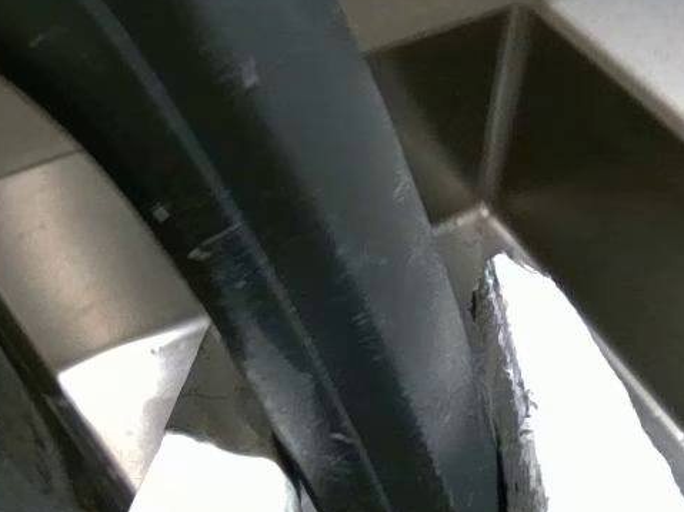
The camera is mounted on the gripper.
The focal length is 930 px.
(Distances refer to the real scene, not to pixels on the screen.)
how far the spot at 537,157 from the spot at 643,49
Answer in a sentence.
Going straight from the spot at 537,157 to the spot at 643,49 covers 5.1 inches.

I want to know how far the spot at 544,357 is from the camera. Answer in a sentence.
The z-distance from the camera to the spot at 544,357 is 3.9 inches.

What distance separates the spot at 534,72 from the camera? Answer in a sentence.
The depth at the spot at 534,72 is 29.6 inches.

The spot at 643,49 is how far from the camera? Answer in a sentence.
The range from the camera to the spot at 643,49 is 27.3 inches.

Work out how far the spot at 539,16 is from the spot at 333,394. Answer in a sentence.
Measured point to point, the spot at 539,16 and the spot at 333,394 are 27.6 inches apart.

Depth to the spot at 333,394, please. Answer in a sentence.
From the viewpoint of this photo, the spot at 333,394 is 2.9 inches away.

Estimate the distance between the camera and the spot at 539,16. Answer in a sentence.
The spot at 539,16 sits 28.9 inches from the camera.

